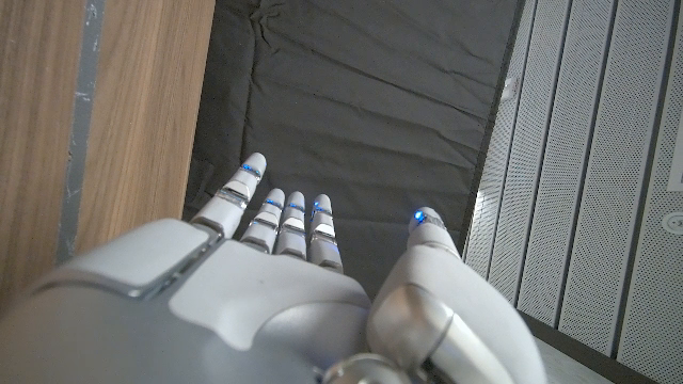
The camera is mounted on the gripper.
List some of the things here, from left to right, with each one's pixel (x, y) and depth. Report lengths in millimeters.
1. wooden panel: [153, 53]; 273 mm
2. black cloth: [381, 109]; 675 mm
3. perforated metal panel: [480, 237]; 1580 mm
4. perforated metal panel: [546, 41]; 1369 mm
5. perforated metal panel: [588, 29]; 1198 mm

